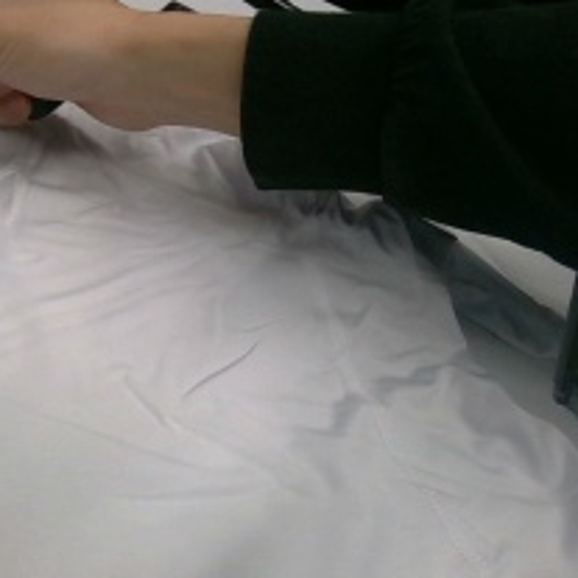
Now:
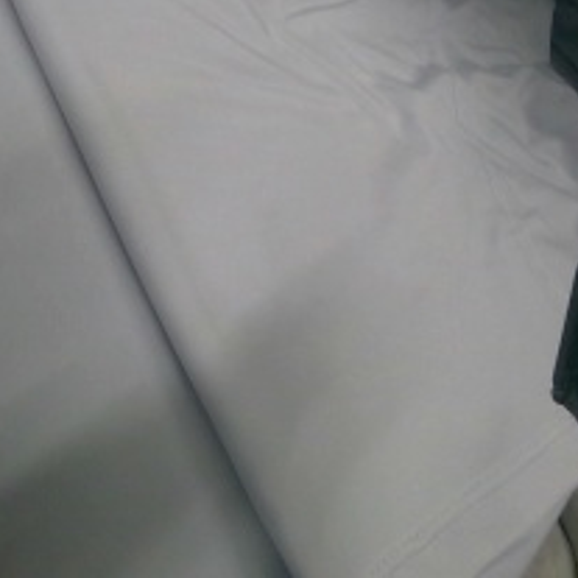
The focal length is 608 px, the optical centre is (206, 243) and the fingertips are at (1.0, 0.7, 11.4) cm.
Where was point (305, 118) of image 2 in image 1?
[218, 521]
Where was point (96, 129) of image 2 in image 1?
out of view
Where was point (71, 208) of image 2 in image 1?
out of view
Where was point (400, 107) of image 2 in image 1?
[322, 464]
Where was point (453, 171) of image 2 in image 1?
[399, 527]
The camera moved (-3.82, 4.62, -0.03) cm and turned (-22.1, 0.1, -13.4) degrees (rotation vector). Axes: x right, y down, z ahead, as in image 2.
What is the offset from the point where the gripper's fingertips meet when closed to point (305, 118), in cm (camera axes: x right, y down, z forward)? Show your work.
Same point in image 1: (218, 521)
Lens distortion: small
Corrected for the turn = (218, 521) rotated by (22.1, -0.1, 13.4) degrees = (183, 267)
Parallax in y = 267 − 118 = 149 px
Pixels from centre = 267 − 243 = 24 px
Depth = (focal length × move down − pixels from centre × move ahead) ÷ parallax = (608 × 4.62 − 24 × (-0.03)) ÷ 149 = (2808.96 − (-0.72)) ÷ 149 = 2809.68 ÷ 149 = 18.9 cm
Right of the camera = (x − centre x) × depth ÷ focal length = (305 − 206) × 18.9 ÷ 608 = 3.1 cm
Down from the camera = (y − centre y) × depth ÷ focal length = (118 − 243) × 18.9 ÷ 608 = -3.9 cm
Offset = (right, down, depth) − fingertips = (3.1, -3.9, 18.9) − (1.0, 0.7, 11.4) = (2.1, -4.6, 7.5) cm
Is that point where the fingertips would close? no
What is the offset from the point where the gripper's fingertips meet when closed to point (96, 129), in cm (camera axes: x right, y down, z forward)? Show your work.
Same point in image 1: out of view, so can't triangulate
Estimated depth ≈ 15.8 cm
Right of the camera = (x − centre x) × depth ÷ focal length = (96 − 206) × 15.8 ÷ 608 = -2.9 cm
Down from the camera = (y − centre y) × depth ÷ focal length = (129 − 243) × 15.8 ÷ 608 = -3.0 cm
Offset = (right, down, depth) − fingertips = (-2.9, -3.0, 15.8) − (1.0, 0.7, 11.4) = (-3.9, -3.7, 4.4) cm
Is that point where the fingertips would close? no
